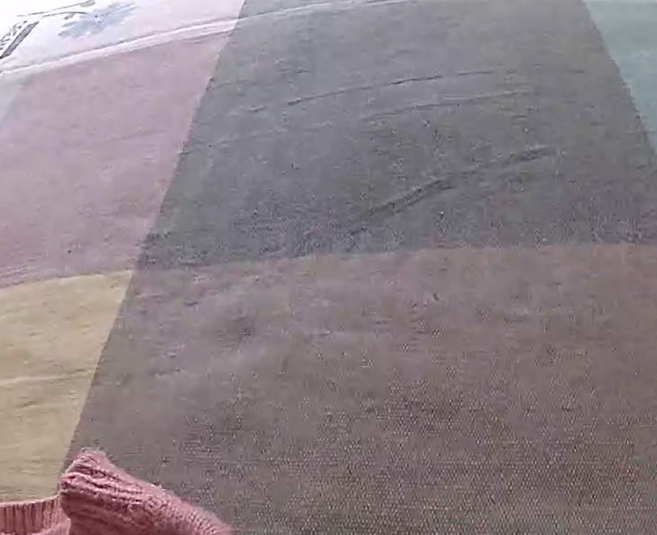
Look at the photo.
Need to know the nearer one: the spot at pixel (x=487, y=210) or the spot at pixel (x=569, y=326).
The spot at pixel (x=569, y=326).
Find the depth of the spot at pixel (x=528, y=183).
283 mm.
In this picture, how far from the camera is the spot at pixel (x=532, y=505)?
188 mm.
Is the spot at pixel (x=220, y=122) nearer to the point the photo was taken from than the spot at pixel (x=570, y=245)? Return a boolean.
False
Where along the depth axis is the spot at pixel (x=491, y=517), counting from the camera?
188 mm.
What's the length of the vector from the spot at pixel (x=487, y=210) to the spot at pixel (x=569, y=326)?
66 mm.
